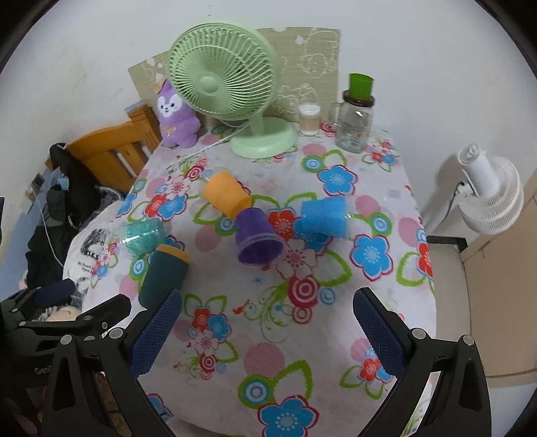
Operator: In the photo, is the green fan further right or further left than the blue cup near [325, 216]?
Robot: left
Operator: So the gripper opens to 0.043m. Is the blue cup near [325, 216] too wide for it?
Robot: yes
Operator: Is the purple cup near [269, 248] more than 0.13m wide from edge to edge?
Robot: no
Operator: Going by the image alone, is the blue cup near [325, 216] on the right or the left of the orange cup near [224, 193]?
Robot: right
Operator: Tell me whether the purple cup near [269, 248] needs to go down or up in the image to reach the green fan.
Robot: up
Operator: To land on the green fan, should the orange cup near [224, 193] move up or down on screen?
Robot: up
